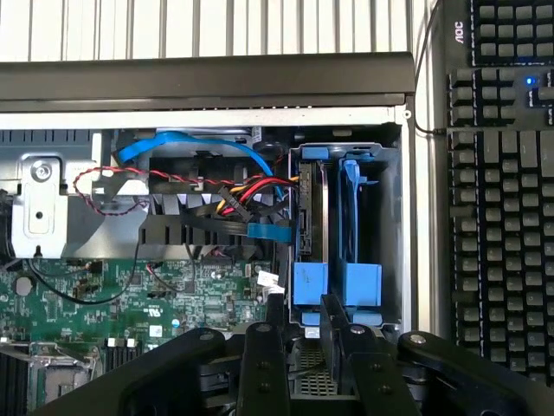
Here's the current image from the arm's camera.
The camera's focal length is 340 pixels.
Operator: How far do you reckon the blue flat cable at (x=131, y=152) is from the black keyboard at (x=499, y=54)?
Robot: 36 cm.
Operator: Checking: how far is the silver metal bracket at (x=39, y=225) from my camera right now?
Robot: 29 cm.
